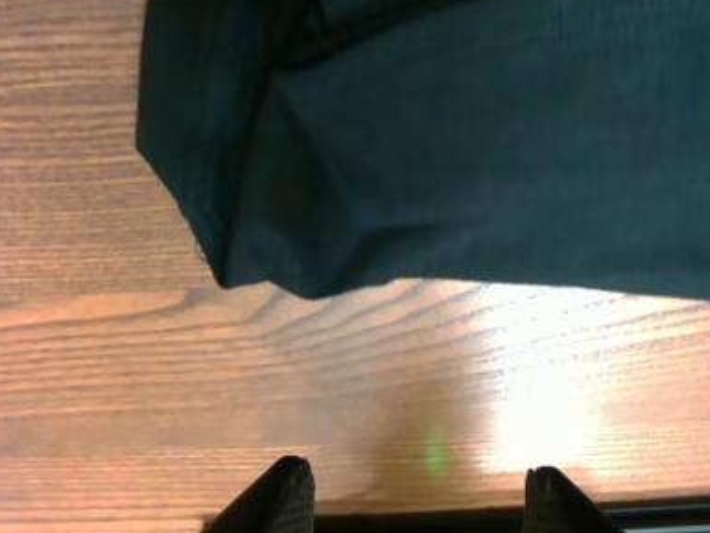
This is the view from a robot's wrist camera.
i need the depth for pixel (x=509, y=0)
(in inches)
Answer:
6.7 inches
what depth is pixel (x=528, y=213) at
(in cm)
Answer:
22.0 centimetres
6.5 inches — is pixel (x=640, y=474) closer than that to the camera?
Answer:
No
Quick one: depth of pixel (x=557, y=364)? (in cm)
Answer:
27.8 centimetres
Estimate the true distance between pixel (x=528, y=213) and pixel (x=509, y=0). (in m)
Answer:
0.078 metres
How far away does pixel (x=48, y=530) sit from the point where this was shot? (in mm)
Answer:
424 millimetres
